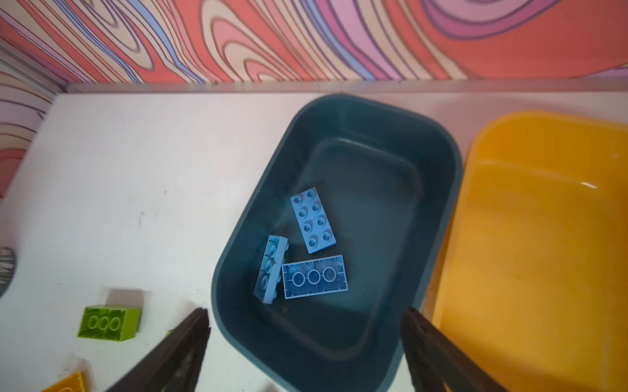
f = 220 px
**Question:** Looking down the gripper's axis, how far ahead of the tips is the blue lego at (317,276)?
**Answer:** Moving straight along its axis, the tool tip reaches the level of the blue lego at (317,276) after 101 mm.

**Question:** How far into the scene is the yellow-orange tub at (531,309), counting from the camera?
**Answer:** The yellow-orange tub at (531,309) has a depth from the camera of 196 mm.

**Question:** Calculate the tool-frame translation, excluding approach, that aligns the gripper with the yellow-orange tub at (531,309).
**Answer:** The in-plane displacement from the gripper axis to the yellow-orange tub at (531,309) amounts to 208 mm right and 86 mm down.

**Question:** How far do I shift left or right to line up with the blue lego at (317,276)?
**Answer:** The lateral move that lines the hand up with the blue lego at (317,276) is 18 mm right.

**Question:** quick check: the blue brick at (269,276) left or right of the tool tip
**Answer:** In this image, the blue brick at (269,276) sits on the gripper's left.

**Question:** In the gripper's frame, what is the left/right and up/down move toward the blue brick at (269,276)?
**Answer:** The alignment correction needed for the blue brick at (269,276) in the gripper frame is 32 mm left and 92 mm down.

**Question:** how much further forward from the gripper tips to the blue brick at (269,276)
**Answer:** The approach-axis offset between the TCP and the blue brick at (269,276) is 113 mm.

